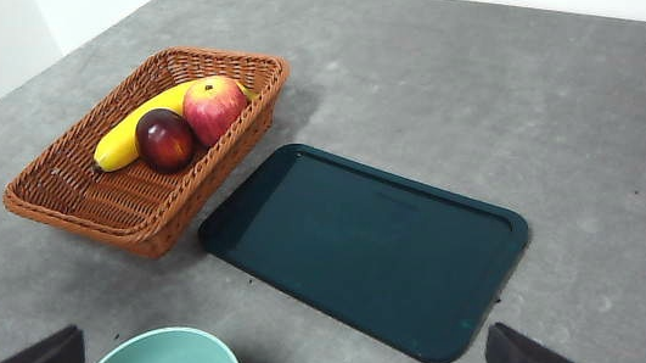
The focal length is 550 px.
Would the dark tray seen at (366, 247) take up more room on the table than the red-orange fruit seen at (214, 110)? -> Yes.
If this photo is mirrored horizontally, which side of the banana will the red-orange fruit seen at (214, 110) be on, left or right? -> Left.
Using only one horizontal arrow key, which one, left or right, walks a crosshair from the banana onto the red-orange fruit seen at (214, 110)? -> Right.
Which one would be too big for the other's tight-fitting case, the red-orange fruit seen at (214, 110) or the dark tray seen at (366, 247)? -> The dark tray.
